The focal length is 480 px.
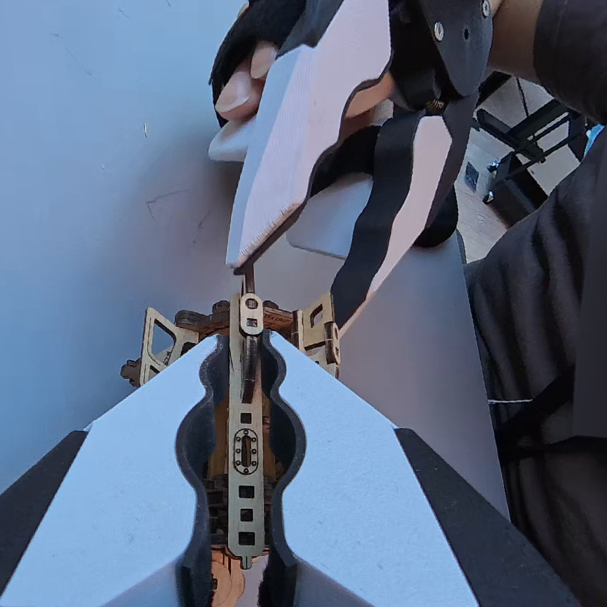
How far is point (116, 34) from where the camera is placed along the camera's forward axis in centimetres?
26.9

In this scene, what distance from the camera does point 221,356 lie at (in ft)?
0.392

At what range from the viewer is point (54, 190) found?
0.683ft

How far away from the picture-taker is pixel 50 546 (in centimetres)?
6.3

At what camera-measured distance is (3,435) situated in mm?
154

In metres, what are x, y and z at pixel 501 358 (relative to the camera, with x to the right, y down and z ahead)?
(0.147, 0.049, 0.384)

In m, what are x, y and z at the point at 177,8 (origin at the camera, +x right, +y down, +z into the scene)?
(-0.077, -0.166, 0.309)

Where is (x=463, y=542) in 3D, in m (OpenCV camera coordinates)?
(0.024, 0.037, 0.071)

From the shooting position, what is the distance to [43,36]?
238 millimetres

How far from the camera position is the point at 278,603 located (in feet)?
0.233

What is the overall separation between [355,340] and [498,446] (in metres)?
0.156

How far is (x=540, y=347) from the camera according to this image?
36.3cm

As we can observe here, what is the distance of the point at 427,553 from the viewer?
68 mm
